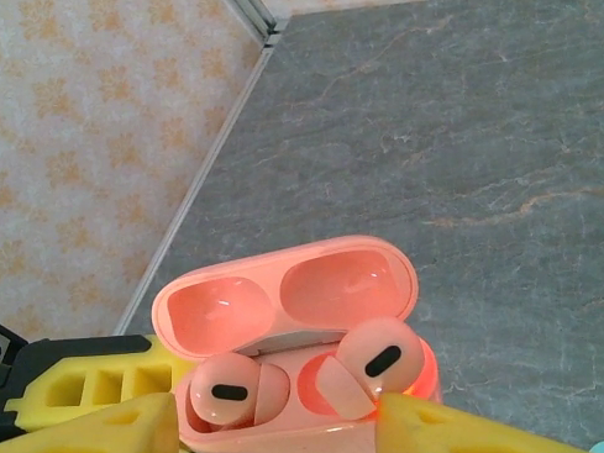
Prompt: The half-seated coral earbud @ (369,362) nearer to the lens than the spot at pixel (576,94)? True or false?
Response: True

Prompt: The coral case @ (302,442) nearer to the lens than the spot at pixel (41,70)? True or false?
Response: True

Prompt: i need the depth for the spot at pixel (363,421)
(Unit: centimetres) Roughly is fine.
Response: 10 cm

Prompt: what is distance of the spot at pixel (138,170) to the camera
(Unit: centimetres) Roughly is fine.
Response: 74 cm

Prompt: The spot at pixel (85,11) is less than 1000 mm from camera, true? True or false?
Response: True

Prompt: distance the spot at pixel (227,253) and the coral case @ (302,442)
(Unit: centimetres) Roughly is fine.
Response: 54 cm

